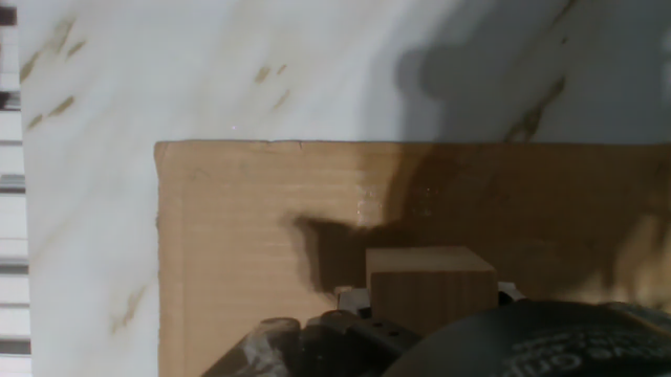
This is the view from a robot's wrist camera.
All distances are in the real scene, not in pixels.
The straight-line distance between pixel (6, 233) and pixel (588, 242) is 0.250 meters.
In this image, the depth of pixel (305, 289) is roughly 0.204 meters.
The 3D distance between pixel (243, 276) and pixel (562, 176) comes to 0.141 meters.
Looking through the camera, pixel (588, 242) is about 0.199 meters away.
